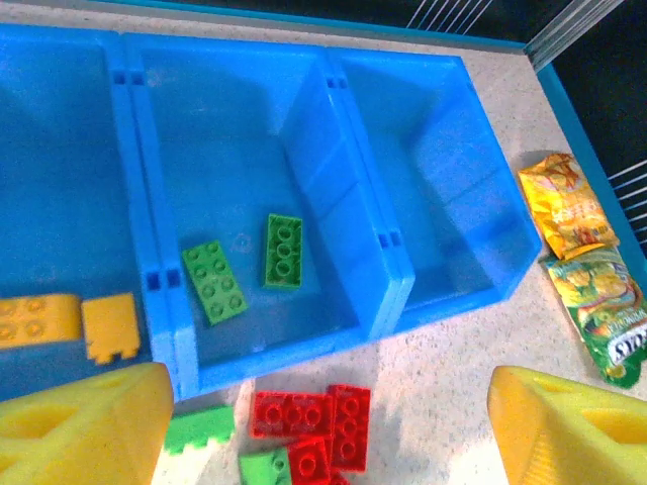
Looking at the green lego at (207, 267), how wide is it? Width-wise, the green lego at (207, 267) comes in at 3.0 centimetres.
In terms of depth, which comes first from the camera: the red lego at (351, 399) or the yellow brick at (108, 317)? Looking at the red lego at (351, 399) and the yellow brick at (108, 317), what sits nearer the lens is the yellow brick.
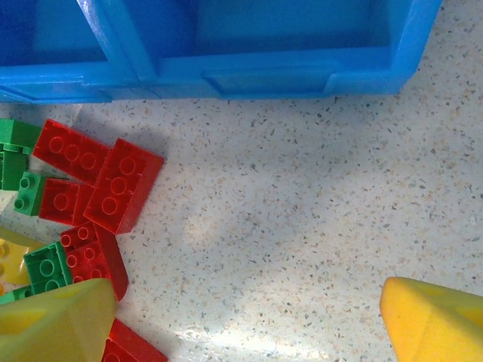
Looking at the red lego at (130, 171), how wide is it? Width-wise, the red lego at (130, 171) comes in at 3.8 centimetres.
